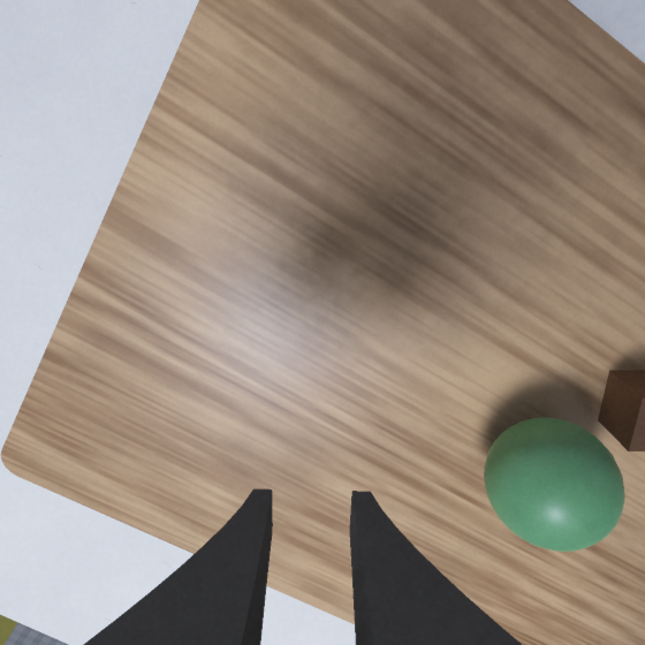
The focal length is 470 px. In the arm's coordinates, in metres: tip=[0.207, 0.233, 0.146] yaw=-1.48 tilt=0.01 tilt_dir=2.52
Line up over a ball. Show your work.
Ball: pixel (554, 484)
Where the gripper would land: (316, 375)
Error right in the picture ≈ 0.101 m
Error up in the picture ≈ -0.020 m
Picture right, in the arm's axes = (cos(yaw), sin(yaw)) = (cos(-1.48), sin(-1.48)) = (0.091, -0.996)
Picture up, in the arm's axes = (-sin(yaw), cos(yaw)) = (0.996, 0.091)
Move = error right × picture right + error up × picture up = 0.101 × (0.091, -0.996) + (-0.020) × (0.996, 0.091) = (-0.011, -0.102) m
New position = tip + move = (0.207, 0.233) + (-0.011, -0.102) = (0.196, 0.131) m
Distance to move = √((-0.011)² + (-0.102)²) = 0.103 m
Lined up before the move (within 0.02 m)? 0.103 ≥ 0.02, so no
